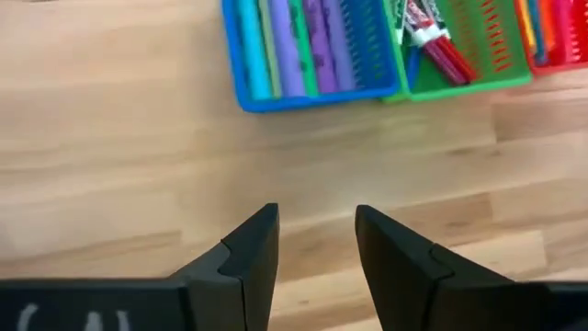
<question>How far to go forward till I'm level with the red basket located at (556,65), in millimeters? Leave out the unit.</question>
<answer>207</answer>
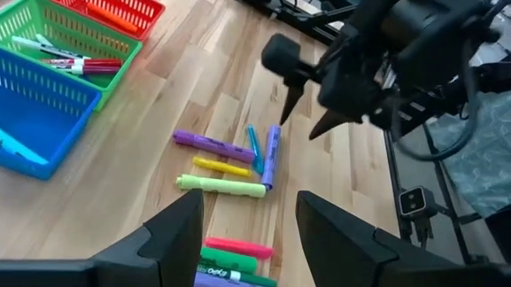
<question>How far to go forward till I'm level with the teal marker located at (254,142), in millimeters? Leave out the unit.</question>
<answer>333</answer>
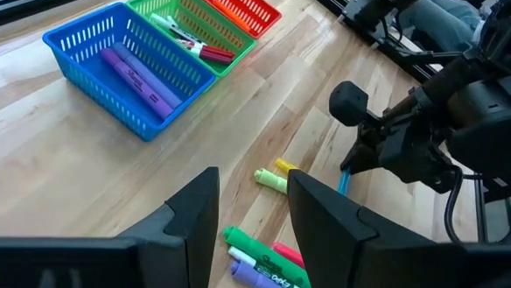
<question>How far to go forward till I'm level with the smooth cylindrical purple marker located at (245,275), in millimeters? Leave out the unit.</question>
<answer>122</answer>
